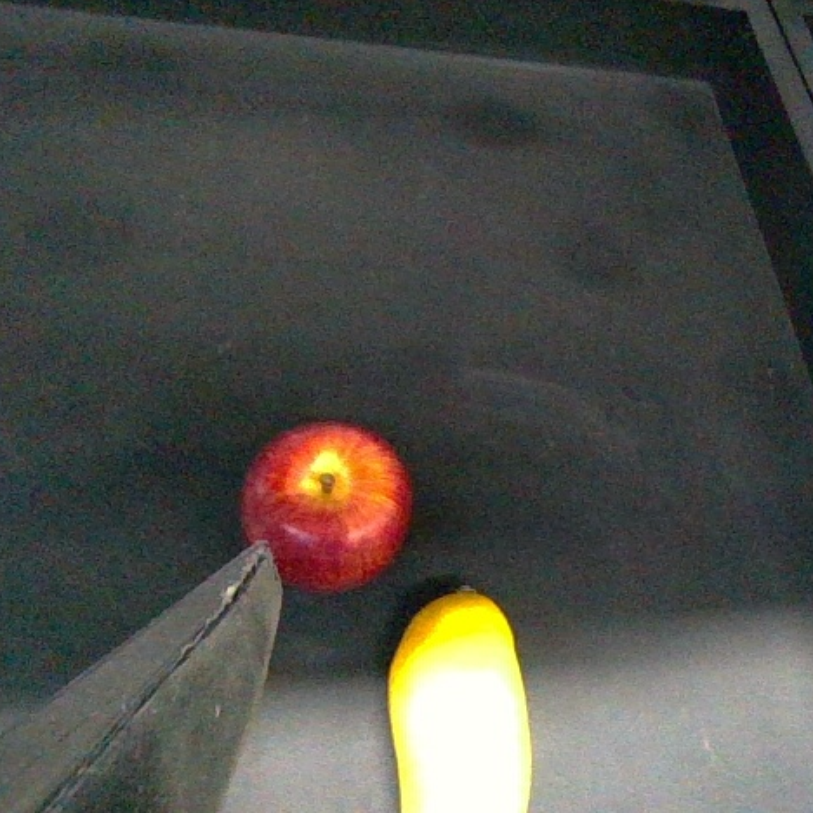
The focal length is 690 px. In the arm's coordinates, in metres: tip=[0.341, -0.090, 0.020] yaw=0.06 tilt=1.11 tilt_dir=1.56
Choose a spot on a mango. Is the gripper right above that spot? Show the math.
Mango: at (461, 711)
Going straight down, the gripper lands at: (430, 746)
Error right in the picture ≈ 0.011 m
Error up in the picture ≈ 0.013 m
Picture right, in the arm's axes = (cos(yaw), sin(yaw)) = (cos(0.06), sin(0.06)) = (0.998, 0.060)
Picture up, in the arm's axes = (-sin(yaw), cos(yaw)) = (-0.060, 0.998)
Move = error right × picture right + error up × picture up = 0.011 × (0.998, 0.060) + 0.013 × (-0.060, 0.998) = (0.010, 0.014) m
New position = tip + move = (0.341, -0.090) + (0.010, 0.014) = (0.351, -0.076) m
Length of the move = √(0.010² + 0.014²) = 0.017 m
Lined up (within 0.02 m)? 0.017 < 0.02, so yes
